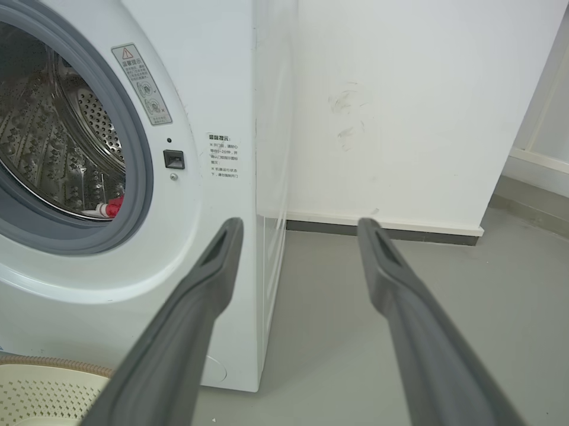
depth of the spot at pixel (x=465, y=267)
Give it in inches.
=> About 36.7 in
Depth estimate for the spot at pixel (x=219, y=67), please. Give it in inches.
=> About 10.8 in
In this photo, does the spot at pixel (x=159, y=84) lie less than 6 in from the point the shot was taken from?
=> No
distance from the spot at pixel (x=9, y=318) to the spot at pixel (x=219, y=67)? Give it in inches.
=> About 23.7 in
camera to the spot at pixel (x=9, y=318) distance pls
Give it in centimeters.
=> About 52.7 cm
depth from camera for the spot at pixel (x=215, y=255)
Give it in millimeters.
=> About 95 mm
